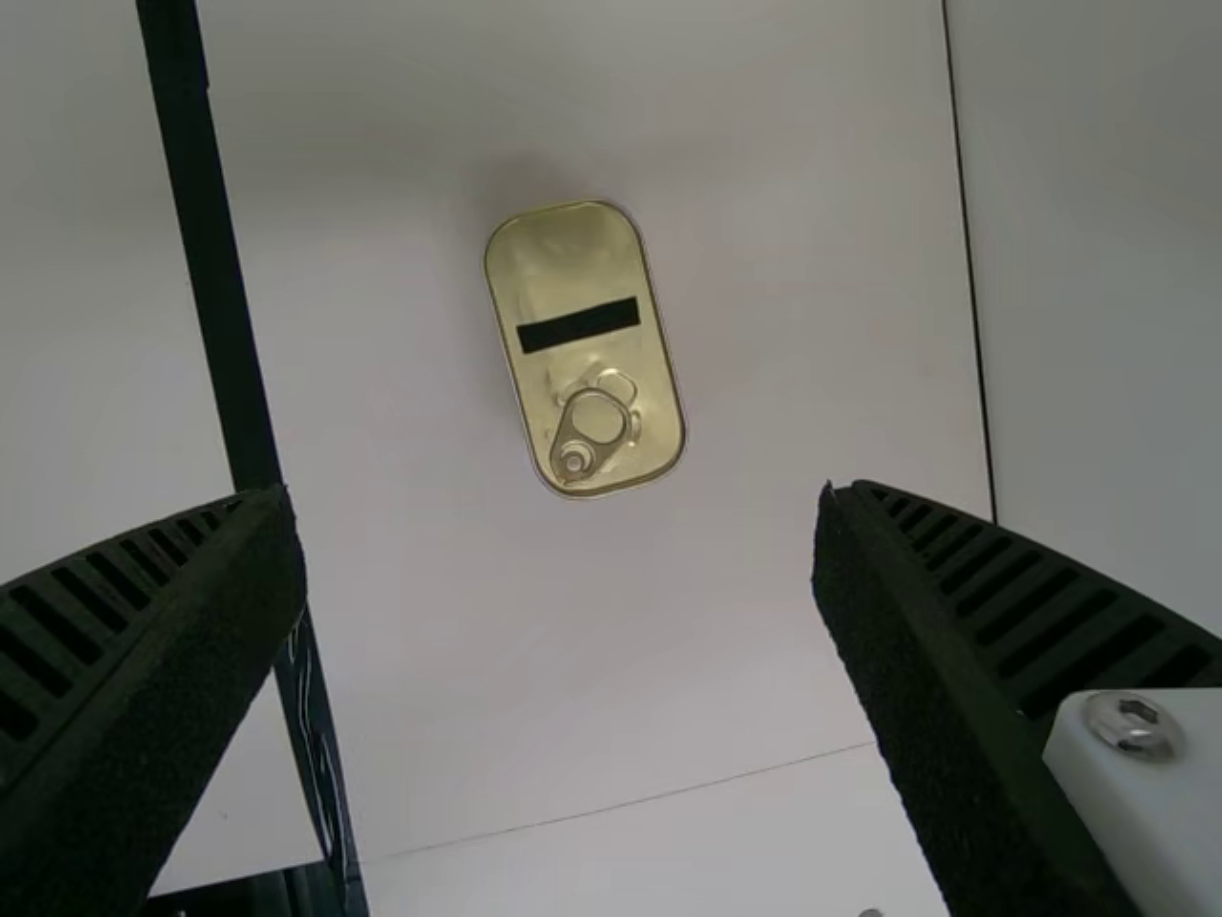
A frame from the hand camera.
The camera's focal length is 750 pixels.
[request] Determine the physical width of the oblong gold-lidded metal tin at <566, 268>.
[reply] 5.4 cm
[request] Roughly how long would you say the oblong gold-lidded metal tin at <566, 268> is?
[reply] 10.0 cm
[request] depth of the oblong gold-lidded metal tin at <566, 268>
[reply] 25.8 cm
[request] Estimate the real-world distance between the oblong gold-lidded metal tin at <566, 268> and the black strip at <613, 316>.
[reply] 2.3 cm
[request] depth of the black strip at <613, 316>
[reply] 26.2 cm
